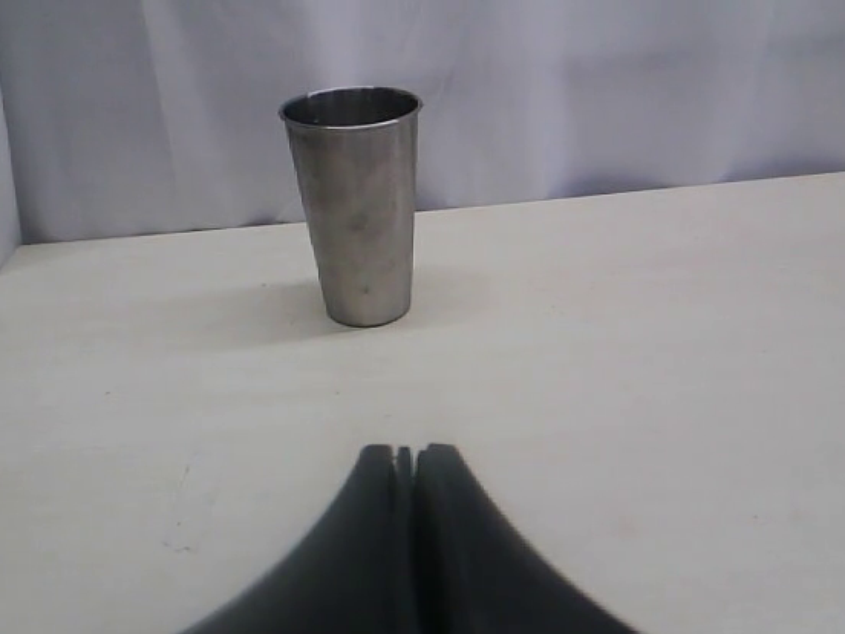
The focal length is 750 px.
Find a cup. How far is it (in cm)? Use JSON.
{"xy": [352, 133], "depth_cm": 43.3}
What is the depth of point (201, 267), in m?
0.606
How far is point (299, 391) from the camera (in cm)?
45.7
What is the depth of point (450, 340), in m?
0.495
